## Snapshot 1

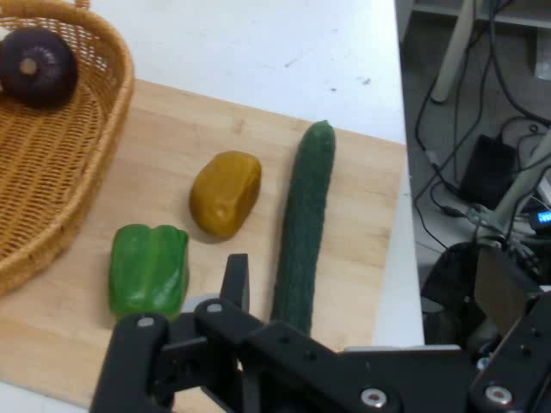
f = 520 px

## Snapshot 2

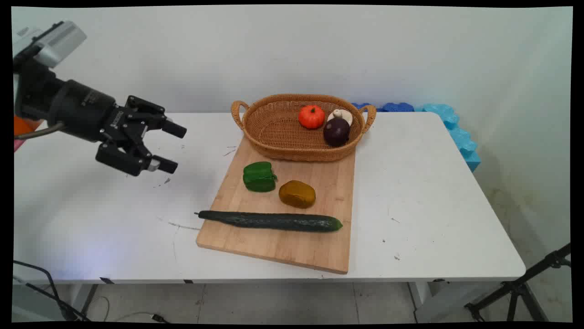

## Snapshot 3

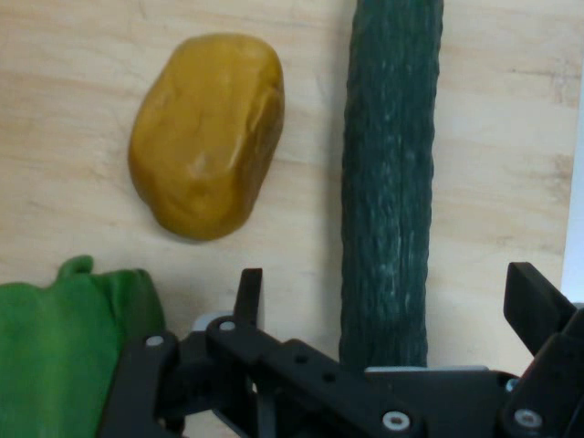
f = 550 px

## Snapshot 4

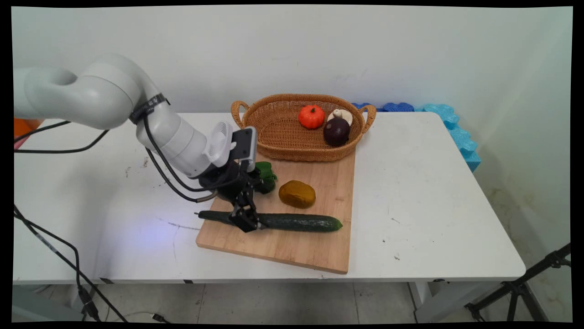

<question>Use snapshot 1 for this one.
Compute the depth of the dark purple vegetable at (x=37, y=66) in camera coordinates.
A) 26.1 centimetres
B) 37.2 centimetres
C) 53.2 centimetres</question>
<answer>C) 53.2 centimetres</answer>
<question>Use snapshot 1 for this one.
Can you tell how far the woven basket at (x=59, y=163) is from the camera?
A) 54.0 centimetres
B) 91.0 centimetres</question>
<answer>A) 54.0 centimetres</answer>
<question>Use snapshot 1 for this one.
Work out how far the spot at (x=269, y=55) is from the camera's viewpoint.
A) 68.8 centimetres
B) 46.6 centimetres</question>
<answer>A) 68.8 centimetres</answer>
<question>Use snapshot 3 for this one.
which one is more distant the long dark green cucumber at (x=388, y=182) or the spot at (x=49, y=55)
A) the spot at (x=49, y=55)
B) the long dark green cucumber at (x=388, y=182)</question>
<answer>A) the spot at (x=49, y=55)</answer>
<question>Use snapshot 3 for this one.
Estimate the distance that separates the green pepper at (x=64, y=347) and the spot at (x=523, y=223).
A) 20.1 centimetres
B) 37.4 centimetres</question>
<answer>A) 20.1 centimetres</answer>
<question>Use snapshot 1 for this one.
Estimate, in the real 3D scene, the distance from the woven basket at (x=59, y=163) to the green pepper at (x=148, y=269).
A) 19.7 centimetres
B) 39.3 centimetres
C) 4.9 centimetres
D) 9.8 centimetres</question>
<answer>A) 19.7 centimetres</answer>
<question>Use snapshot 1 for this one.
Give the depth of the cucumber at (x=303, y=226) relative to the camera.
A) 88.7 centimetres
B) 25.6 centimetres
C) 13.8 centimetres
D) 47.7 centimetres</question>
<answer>D) 47.7 centimetres</answer>
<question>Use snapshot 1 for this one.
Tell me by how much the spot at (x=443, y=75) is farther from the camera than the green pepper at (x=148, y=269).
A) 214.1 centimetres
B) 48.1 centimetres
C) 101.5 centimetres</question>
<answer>C) 101.5 centimetres</answer>
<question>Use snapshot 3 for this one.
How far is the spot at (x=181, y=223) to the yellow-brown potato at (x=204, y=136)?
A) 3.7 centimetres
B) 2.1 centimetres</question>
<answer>A) 3.7 centimetres</answer>
